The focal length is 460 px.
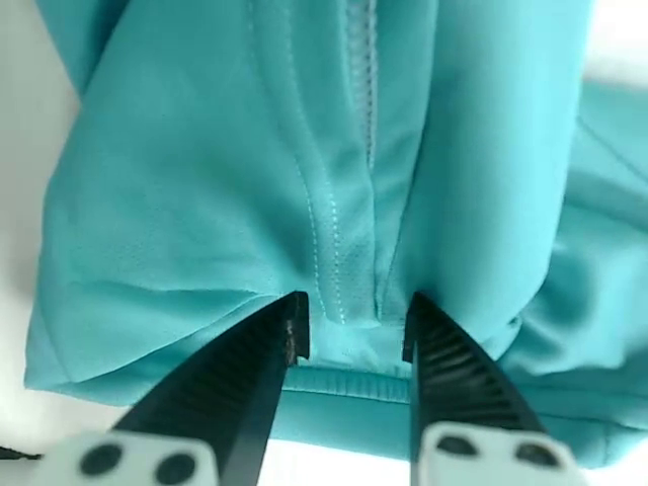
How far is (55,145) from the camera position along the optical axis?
13.0cm

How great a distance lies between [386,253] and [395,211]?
0.043 feet

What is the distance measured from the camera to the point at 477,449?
73mm

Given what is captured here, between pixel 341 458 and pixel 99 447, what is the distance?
0.125 metres

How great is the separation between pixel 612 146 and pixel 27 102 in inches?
6.08

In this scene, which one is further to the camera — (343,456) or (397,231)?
(343,456)

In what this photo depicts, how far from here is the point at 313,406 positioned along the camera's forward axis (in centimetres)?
15.8

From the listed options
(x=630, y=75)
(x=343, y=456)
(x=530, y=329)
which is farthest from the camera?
(x=343, y=456)

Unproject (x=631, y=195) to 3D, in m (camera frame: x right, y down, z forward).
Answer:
(0.078, -0.013, 0.120)

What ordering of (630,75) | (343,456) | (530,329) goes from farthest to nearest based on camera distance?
1. (343,456)
2. (530,329)
3. (630,75)

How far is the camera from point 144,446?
0.075 metres

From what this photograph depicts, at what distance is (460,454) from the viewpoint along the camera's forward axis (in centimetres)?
7.3

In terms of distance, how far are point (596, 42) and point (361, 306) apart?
9.0cm

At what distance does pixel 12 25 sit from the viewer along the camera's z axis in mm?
116

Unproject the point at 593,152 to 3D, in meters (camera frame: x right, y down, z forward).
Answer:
(0.066, -0.023, 0.116)

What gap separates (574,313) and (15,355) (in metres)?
0.191

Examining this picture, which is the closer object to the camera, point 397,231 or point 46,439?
point 397,231

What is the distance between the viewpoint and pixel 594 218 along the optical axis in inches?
4.91

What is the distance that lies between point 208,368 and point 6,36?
10.1 centimetres

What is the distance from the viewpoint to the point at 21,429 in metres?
0.184

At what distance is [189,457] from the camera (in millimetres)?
73

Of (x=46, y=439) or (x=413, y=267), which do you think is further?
(x=46, y=439)

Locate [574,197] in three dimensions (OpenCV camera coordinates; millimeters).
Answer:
(65, -12, 123)
